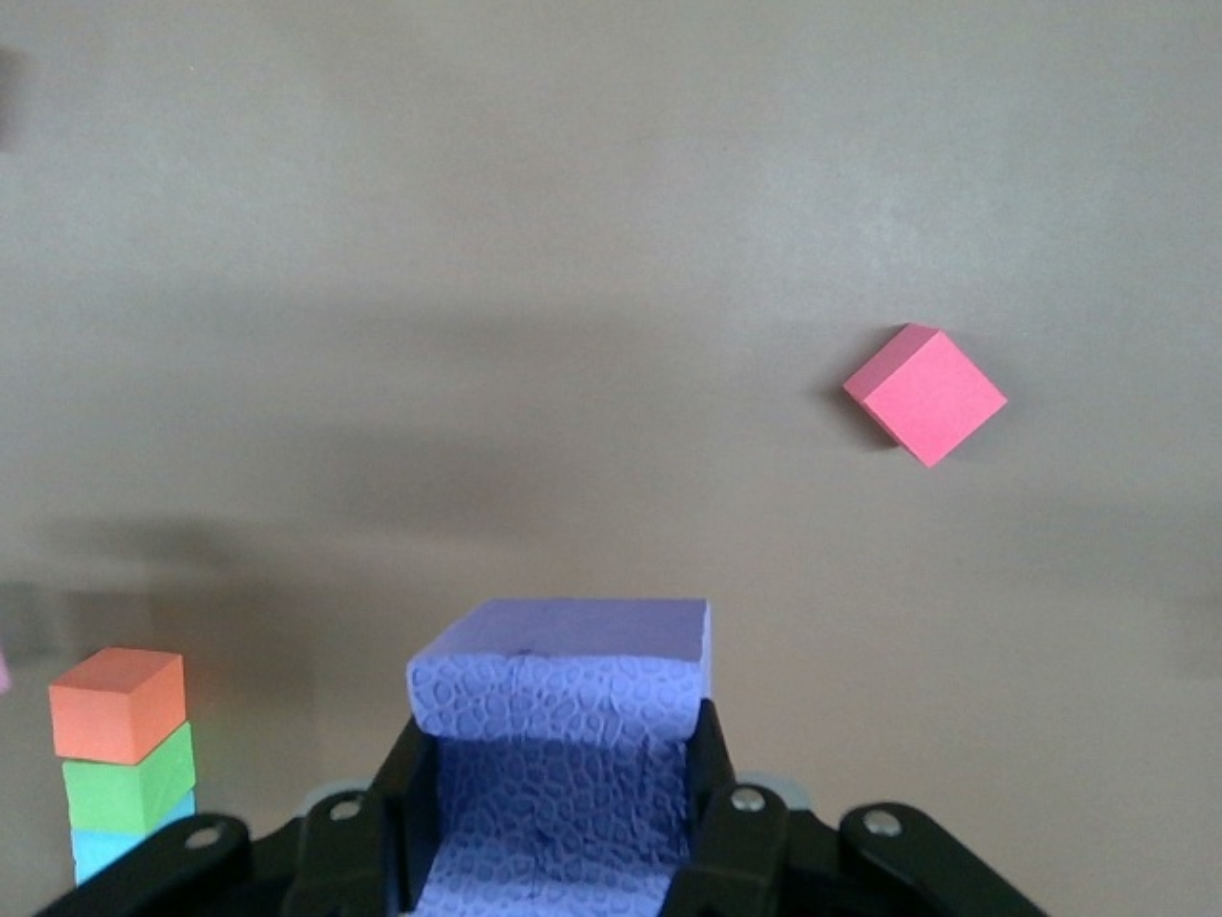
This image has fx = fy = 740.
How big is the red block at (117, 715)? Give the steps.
Real size ~ 9.0 cm
Opposite edges: (117, 648), (117, 763)
Apparent size = 763 - 648 = 115 px
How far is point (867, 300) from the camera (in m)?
0.477
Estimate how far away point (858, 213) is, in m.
0.465
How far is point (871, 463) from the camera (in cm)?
50.2
